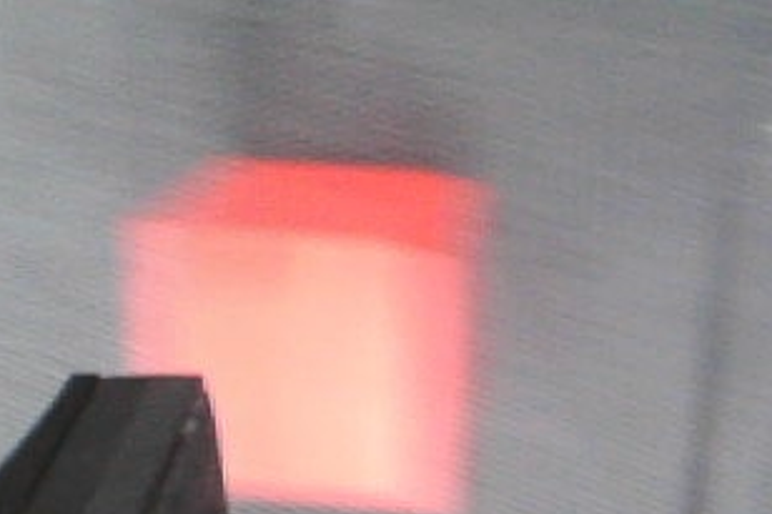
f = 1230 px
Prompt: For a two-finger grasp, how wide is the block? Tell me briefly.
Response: 5.2 cm, roughly.

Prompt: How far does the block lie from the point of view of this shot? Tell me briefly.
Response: 14.4 cm, roughly.

